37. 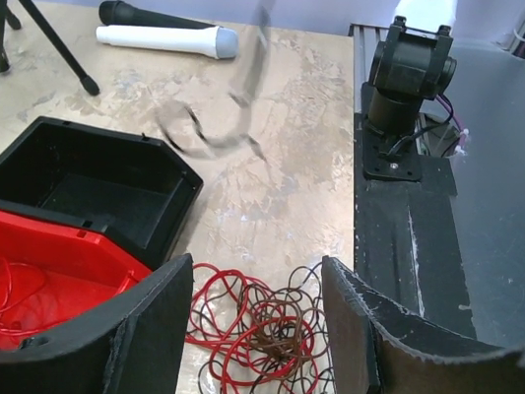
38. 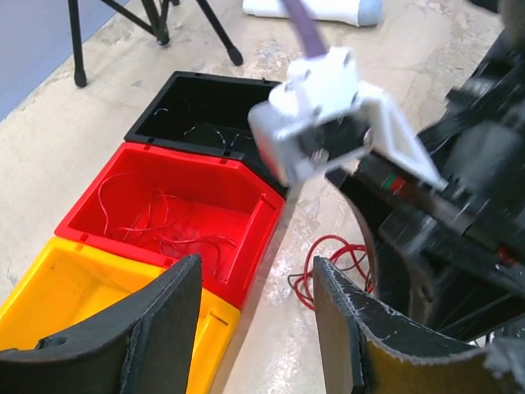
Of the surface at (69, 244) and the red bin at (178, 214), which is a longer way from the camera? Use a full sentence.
Given the surface at (69, 244) and the red bin at (178, 214), the farther one from the lens is the red bin at (178, 214).
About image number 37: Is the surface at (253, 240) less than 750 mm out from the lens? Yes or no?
Yes.
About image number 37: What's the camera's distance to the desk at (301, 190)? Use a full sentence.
The desk at (301, 190) has a depth from the camera of 459 mm.
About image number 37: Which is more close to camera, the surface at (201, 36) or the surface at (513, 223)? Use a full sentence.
Of the surface at (201, 36) and the surface at (513, 223), the lower depth value goes to the surface at (513, 223).
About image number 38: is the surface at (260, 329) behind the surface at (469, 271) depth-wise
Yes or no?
Yes.
